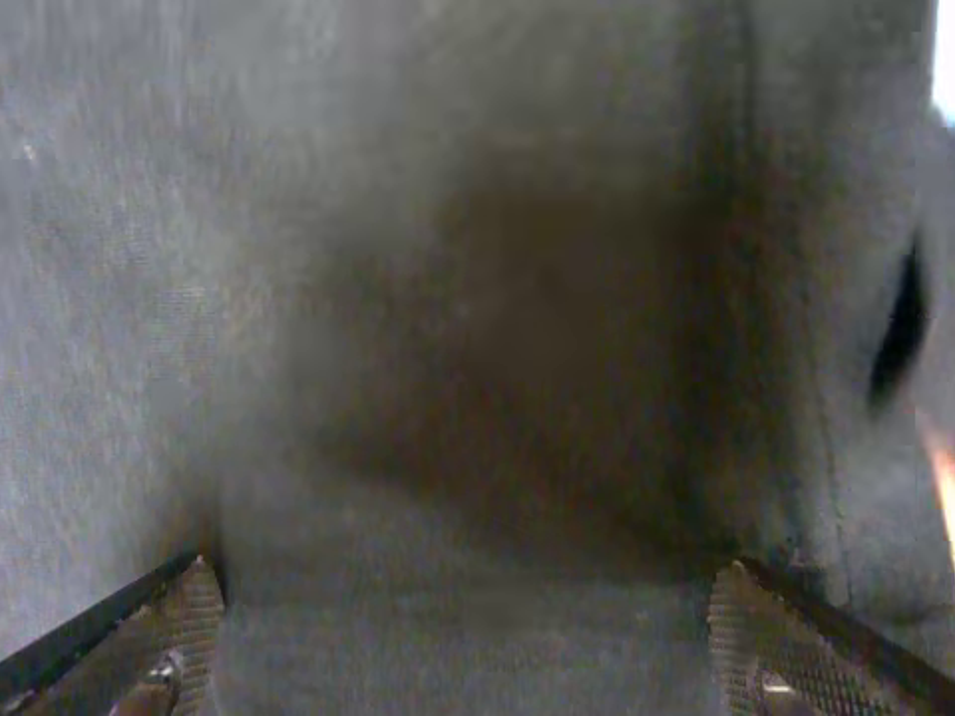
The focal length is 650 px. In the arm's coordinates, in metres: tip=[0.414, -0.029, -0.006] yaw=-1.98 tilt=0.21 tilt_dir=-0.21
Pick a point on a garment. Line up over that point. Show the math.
Garment: at (454, 305)
Where the gripper would land: (462, 586)
Gap right in the image ≈ -0.002 m
Gap up in the image ≈ 0.042 m
Image right, in the arm's axes = (cos(yaw), sin(yaw)) = (cos(-1.98), sin(-1.98)) = (-0.398, -0.917)
Image up, in the arm's axes = (-sin(yaw), cos(yaw)) = (0.917, -0.398)
Move = gap right × image right + gap up × image up = -0.002 × (-0.398, -0.917) + 0.042 × (0.917, -0.398) = (0.039, -0.015) m
New position = tip + move = (0.414, -0.029) + (0.039, -0.015) = (0.453, -0.044) m
Distance to move = √(0.039² + (-0.015)²) = 0.042 m
Lined up before moving (within 0.02 m)? 0.042 ≥ 0.02, so no
